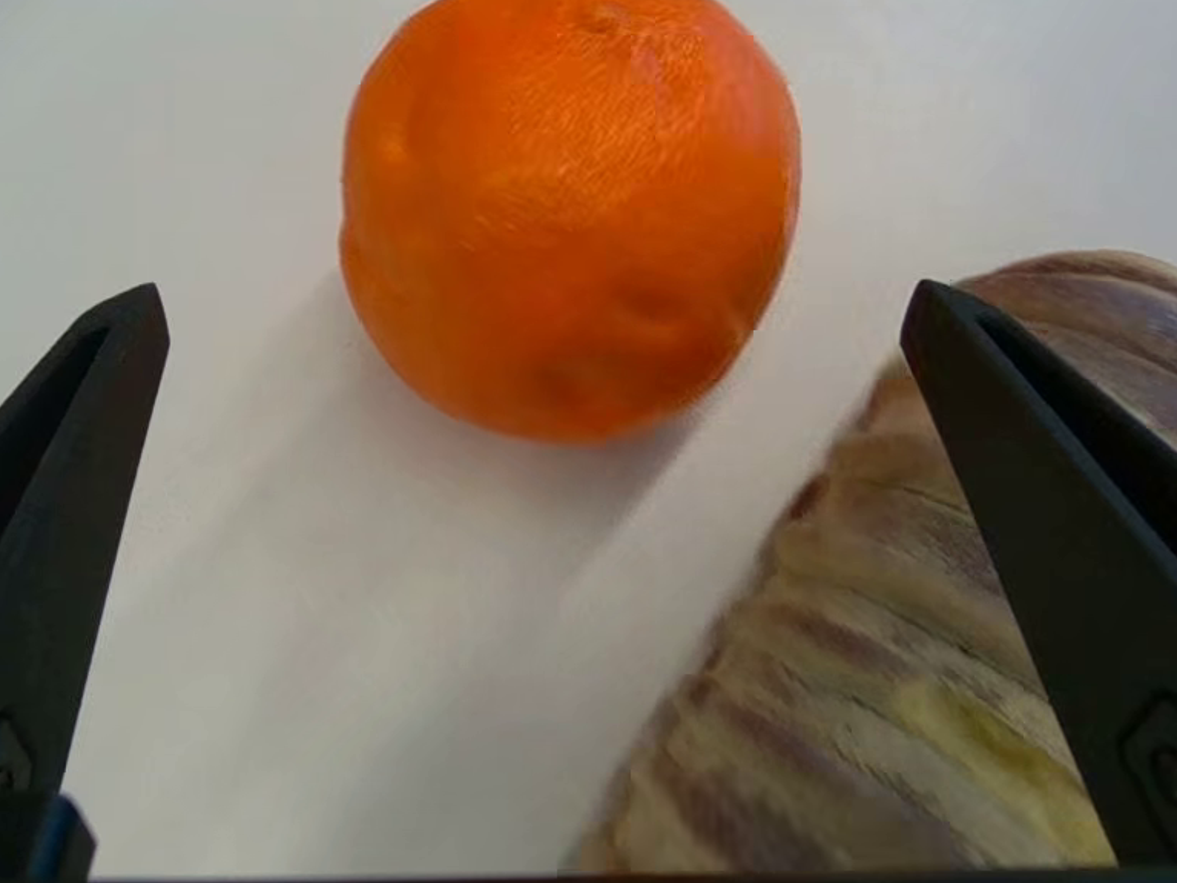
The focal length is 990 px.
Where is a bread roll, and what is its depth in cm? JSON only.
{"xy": [950, 588], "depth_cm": 14.2}
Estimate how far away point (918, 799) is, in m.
0.133
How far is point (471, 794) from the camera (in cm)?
17.2
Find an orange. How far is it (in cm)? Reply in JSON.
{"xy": [571, 194], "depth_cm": 13.2}
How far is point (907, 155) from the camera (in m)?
0.213
